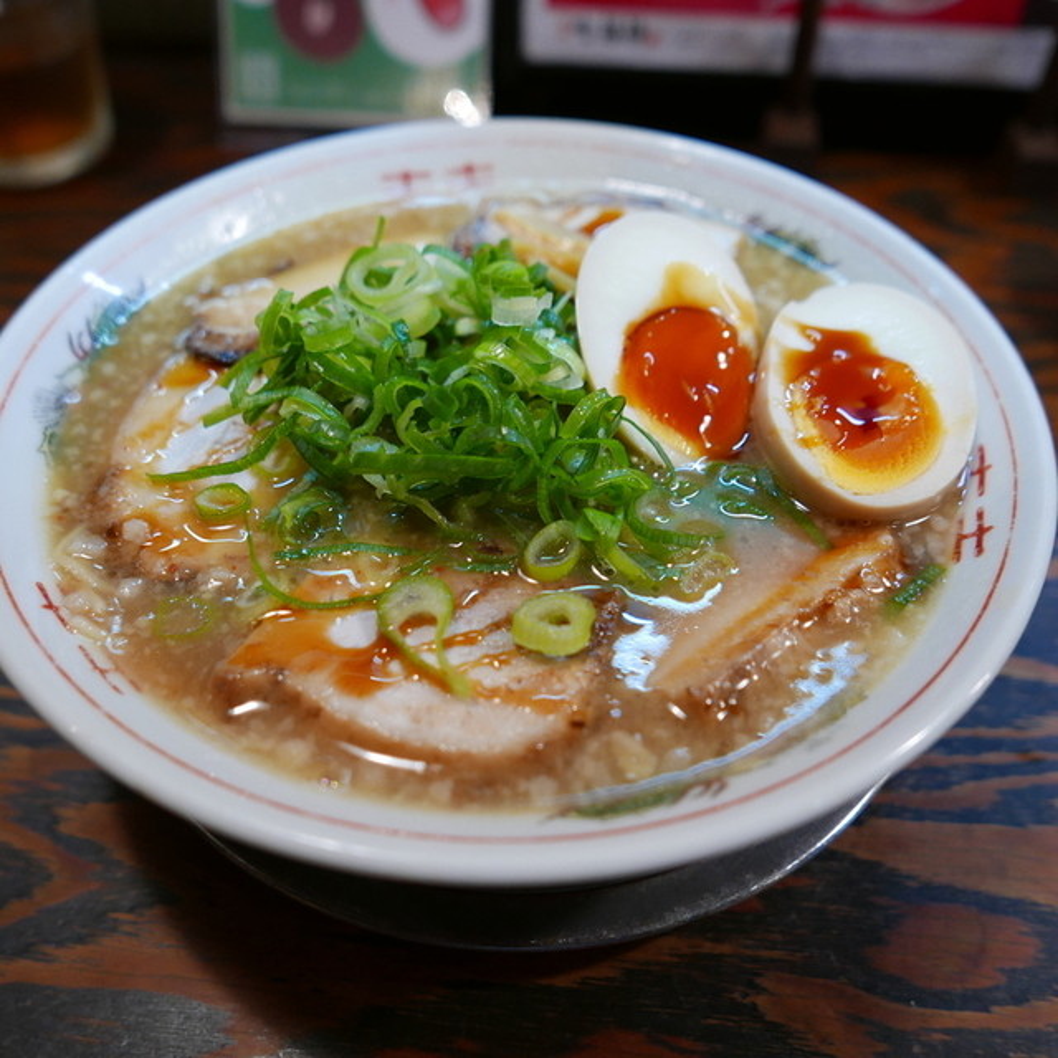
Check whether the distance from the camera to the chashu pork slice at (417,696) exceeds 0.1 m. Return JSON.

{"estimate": true}

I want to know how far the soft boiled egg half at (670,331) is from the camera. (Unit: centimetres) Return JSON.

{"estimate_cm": 33.1}

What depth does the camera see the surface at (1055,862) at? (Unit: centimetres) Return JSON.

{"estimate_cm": 30.2}

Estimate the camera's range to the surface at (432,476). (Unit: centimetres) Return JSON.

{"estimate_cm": 29.6}

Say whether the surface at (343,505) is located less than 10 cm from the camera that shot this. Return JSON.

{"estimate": false}

